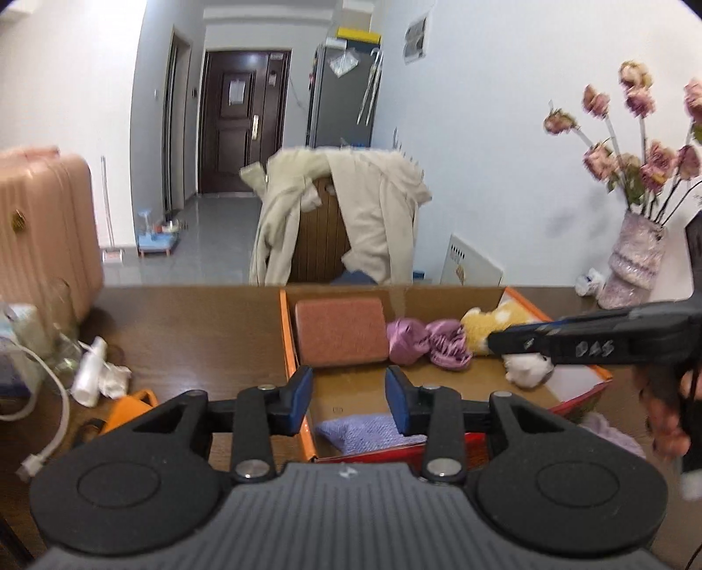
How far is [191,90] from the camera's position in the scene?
3.15 metres

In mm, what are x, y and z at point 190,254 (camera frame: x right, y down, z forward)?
(-1275, -311, 2411)

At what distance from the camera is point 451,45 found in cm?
131.3

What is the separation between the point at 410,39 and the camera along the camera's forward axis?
172.6 cm

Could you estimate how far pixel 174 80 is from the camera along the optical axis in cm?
271.5

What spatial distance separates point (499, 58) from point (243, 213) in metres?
3.10

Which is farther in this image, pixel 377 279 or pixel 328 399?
pixel 377 279

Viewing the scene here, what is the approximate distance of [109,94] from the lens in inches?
63.12

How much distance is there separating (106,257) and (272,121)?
2.84 m

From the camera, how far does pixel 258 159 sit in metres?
4.10

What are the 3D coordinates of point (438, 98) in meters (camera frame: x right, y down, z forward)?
(0.493, -1.067, 1.531)

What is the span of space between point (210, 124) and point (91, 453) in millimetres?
4691

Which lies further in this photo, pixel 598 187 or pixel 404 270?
pixel 404 270

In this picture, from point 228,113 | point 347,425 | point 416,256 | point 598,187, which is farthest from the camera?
point 228,113

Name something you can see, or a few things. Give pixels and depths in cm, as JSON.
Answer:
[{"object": "purple satin scrunchie", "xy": [428, 344], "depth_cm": 37.5}, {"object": "beige coat", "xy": [347, 219], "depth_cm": 100.8}, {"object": "orange strap", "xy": [126, 406], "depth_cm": 23.5}, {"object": "terracotta cushion", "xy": [339, 335], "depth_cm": 35.1}, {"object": "lilac knitted cloth", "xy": [364, 433], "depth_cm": 23.7}, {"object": "yellow-and-white plush toy", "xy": [528, 372], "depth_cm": 33.6}]

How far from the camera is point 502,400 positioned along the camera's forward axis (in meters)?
0.09

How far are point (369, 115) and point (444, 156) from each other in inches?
54.84

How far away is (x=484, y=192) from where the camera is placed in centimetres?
124.5
